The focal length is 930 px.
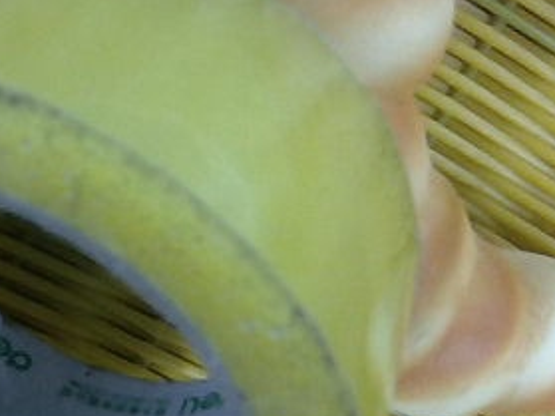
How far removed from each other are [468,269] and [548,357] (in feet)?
0.10

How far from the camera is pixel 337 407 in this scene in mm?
114

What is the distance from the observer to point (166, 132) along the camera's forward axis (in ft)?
0.35

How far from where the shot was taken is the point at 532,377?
191 mm

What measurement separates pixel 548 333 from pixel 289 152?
0.10 m

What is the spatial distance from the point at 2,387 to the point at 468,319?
9.2 cm

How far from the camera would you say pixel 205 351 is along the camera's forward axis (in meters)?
0.11

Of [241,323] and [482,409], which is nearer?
[241,323]

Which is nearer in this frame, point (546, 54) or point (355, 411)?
point (355, 411)

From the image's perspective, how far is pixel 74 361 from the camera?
19.4 centimetres

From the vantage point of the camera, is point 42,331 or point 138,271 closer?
point 138,271

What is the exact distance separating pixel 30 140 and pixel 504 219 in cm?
13.9

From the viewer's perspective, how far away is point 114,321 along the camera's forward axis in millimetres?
204

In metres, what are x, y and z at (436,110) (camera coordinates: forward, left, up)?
(0.210, -0.035, 0.021)

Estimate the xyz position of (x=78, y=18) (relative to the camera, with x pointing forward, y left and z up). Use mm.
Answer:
(114, 25, 23)

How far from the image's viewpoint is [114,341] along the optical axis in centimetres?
20.5

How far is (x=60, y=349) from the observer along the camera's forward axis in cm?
20.3

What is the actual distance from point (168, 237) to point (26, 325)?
10.8 centimetres

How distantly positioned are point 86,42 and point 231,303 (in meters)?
0.04

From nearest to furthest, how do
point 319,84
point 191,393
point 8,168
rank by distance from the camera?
point 8,168, point 319,84, point 191,393

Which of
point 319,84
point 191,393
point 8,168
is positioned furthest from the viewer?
point 191,393

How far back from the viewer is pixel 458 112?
210 mm

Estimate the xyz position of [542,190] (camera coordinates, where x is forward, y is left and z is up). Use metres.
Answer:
(0.217, -0.060, 0.004)
